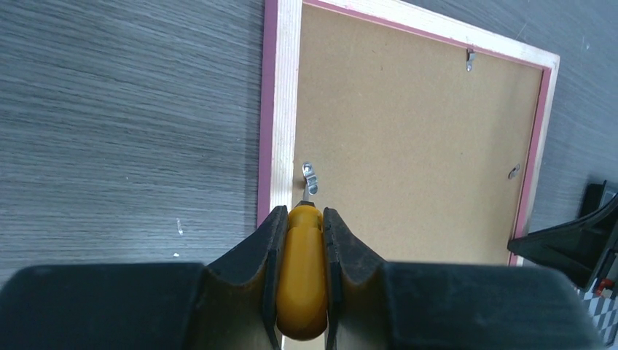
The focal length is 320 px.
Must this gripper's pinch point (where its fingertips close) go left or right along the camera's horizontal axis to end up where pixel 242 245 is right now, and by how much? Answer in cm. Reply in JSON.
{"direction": "left", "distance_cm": 1.8}

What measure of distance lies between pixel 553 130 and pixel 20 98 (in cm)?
51.4

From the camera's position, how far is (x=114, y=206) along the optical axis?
0.168 m

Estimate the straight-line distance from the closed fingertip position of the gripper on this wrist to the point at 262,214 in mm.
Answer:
64

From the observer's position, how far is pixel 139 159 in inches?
6.70

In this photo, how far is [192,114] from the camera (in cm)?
18.0

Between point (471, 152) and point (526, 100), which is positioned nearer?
point (471, 152)

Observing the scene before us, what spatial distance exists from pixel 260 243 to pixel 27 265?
138 millimetres

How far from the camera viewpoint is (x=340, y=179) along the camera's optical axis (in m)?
0.232

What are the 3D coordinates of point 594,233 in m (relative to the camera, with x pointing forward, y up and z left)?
(0.303, -0.055, -0.278)

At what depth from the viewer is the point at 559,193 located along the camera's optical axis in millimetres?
438

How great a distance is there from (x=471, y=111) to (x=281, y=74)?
20.4 centimetres

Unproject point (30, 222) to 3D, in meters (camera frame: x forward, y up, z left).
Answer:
(0.151, -0.022, 0.135)

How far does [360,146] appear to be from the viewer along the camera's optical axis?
0.236 metres

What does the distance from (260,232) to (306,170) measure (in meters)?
0.111

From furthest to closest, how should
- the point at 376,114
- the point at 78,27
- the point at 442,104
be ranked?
the point at 442,104 > the point at 376,114 > the point at 78,27

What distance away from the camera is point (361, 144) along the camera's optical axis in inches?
9.27

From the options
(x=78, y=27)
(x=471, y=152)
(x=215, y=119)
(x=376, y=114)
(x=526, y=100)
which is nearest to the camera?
(x=78, y=27)

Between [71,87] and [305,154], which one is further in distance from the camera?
[305,154]

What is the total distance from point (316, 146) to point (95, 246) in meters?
0.142

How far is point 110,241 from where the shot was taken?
6.70 inches

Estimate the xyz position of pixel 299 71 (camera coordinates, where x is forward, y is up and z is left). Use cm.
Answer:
(20.0, 6.7, 0.6)

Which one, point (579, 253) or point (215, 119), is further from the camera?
point (579, 253)

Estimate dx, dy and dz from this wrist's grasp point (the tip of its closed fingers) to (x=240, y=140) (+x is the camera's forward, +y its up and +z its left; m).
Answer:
(0.048, 0.041, 0.040)

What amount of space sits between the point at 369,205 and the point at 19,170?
0.214 m

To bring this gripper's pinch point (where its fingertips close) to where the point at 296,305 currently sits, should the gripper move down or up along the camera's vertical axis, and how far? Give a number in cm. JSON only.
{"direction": "down", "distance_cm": 1.7}

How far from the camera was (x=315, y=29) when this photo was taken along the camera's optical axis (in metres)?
0.199
